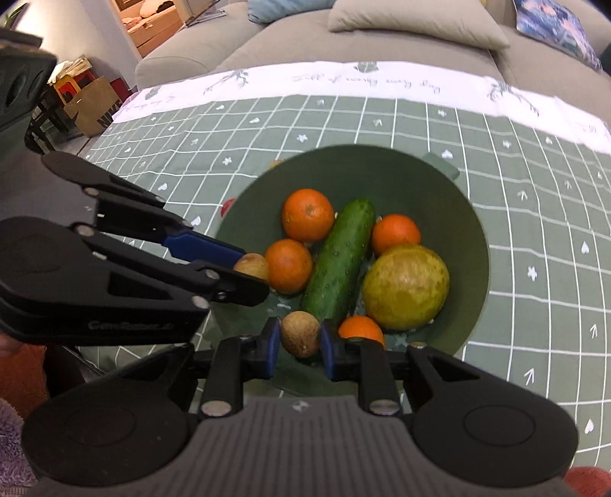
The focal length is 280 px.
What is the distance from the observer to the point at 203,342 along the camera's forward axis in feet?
0.808

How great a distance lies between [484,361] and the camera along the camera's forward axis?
19.0 cm

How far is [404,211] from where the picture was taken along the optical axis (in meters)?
0.235

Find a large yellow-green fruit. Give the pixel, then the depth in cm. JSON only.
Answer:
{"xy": [405, 287], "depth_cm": 17.8}

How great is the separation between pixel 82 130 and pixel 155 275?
7.534 ft

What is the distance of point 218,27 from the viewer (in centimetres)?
67.4

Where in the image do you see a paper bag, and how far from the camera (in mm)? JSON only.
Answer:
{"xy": [93, 104], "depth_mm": 1299}

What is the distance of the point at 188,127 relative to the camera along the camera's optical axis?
440 mm

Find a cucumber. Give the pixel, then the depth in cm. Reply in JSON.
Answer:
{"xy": [341, 260], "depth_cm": 22.0}

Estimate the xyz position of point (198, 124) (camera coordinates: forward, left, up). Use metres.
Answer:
(0.439, 0.183, 0.234)

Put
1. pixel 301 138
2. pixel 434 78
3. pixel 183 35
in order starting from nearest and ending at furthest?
1. pixel 301 138
2. pixel 434 78
3. pixel 183 35

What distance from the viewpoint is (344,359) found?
0.323ft

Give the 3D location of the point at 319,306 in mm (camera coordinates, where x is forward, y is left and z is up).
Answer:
(208, -12, -36)

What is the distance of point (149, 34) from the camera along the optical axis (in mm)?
2088

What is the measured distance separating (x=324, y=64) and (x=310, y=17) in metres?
0.392

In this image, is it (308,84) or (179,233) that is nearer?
(179,233)

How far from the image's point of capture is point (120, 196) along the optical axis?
126mm

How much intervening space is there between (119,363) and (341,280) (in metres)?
0.249

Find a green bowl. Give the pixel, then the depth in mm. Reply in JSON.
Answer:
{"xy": [474, 229], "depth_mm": 172}

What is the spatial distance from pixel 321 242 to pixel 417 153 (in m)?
0.176

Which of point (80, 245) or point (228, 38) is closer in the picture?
point (80, 245)
